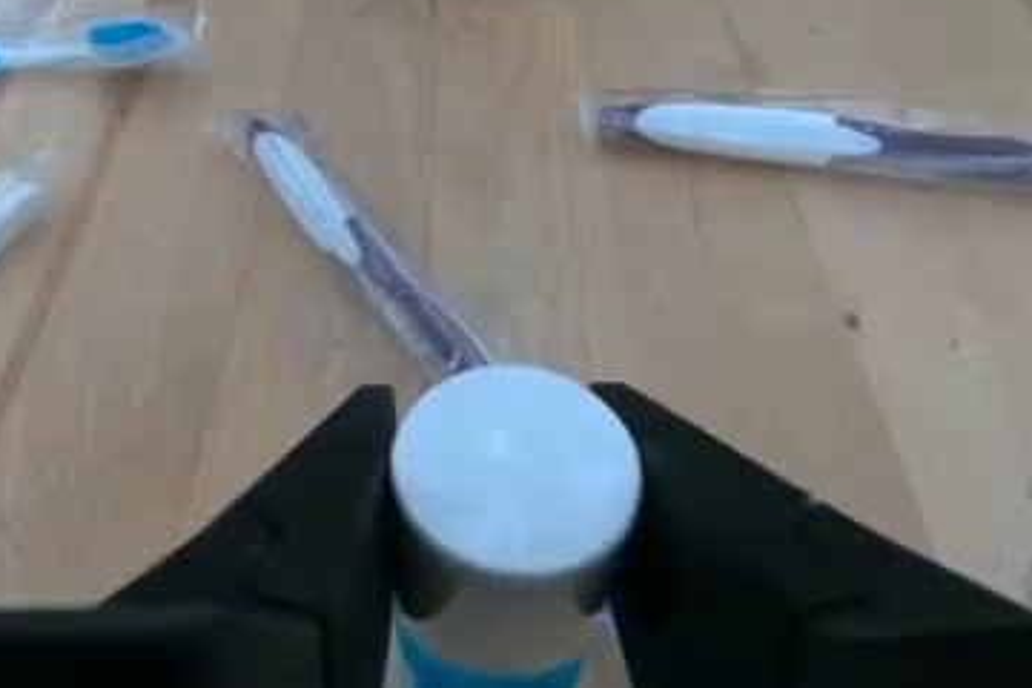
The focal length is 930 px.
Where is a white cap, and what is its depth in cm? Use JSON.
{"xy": [514, 462], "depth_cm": 8.3}
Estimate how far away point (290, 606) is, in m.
0.058
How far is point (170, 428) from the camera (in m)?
0.197
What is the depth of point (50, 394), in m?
0.206
